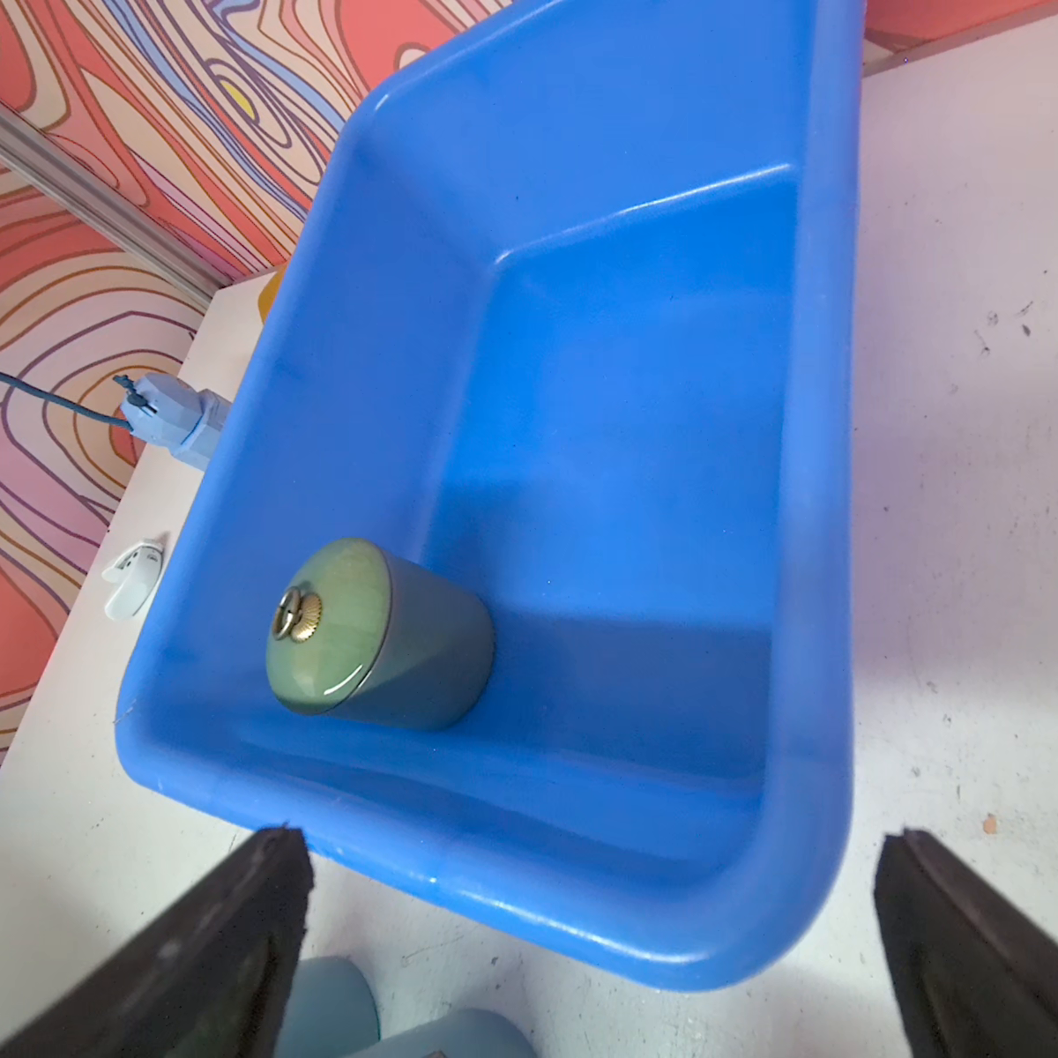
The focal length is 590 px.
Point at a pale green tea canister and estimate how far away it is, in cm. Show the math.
Pixel: (381, 641)
Endpoints: (273, 618), (494, 649)
Apparent size = sqrt((494 - 273)**2 + (649 - 618)**2) = 223 px
Real size ~ 10.8 cm
Distance from the camera = focal length * real size / apparent size = 590 * 10.8 / 223 = 28.6 cm
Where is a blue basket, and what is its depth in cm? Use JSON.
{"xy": [557, 321], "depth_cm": 41.5}
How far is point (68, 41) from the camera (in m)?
0.511
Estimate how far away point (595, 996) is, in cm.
25.2
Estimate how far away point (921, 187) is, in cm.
31.7
